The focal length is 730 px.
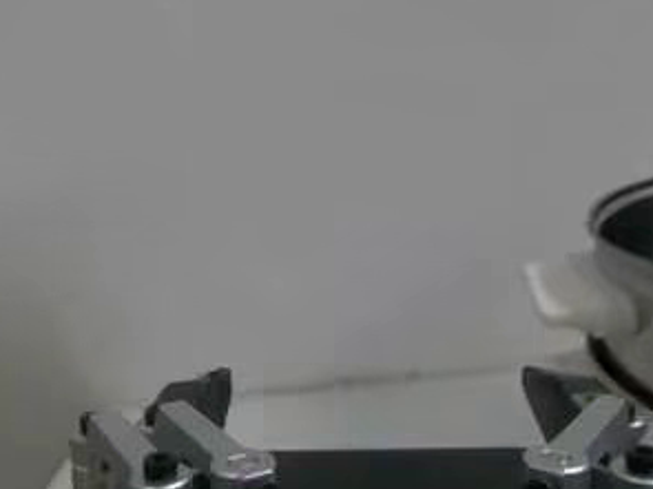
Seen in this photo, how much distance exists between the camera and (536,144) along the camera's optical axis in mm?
666

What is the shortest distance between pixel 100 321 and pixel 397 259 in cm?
29.9

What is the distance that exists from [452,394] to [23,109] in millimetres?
480

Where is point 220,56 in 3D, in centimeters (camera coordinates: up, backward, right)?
(17.0, -65.2, -9.6)

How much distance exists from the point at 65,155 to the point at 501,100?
1.337 feet

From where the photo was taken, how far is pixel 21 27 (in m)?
0.649

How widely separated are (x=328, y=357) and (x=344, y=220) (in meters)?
0.141

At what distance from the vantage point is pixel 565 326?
0.359 metres

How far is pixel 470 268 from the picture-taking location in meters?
0.702

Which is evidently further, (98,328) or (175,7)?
(98,328)

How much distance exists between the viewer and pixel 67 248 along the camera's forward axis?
0.706m

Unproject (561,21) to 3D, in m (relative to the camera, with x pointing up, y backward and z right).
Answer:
(0.199, -0.635, 0.209)

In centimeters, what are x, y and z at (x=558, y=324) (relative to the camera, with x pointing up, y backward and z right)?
(-3.9, -35.9, 11.5)

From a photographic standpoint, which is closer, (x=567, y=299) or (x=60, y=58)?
(x=567, y=299)

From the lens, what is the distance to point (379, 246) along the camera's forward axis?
69.8 centimetres

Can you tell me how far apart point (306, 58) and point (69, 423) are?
0.441m

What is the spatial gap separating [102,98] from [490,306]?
416 millimetres

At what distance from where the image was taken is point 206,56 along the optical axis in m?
0.653

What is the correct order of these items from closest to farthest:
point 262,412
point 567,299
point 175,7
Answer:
point 567,299 → point 175,7 → point 262,412

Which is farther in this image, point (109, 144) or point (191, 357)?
point (191, 357)

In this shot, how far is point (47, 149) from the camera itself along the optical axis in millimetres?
679

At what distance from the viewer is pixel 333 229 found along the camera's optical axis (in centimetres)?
69.5

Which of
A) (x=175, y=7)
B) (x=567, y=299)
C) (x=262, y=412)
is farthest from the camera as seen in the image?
(x=262, y=412)
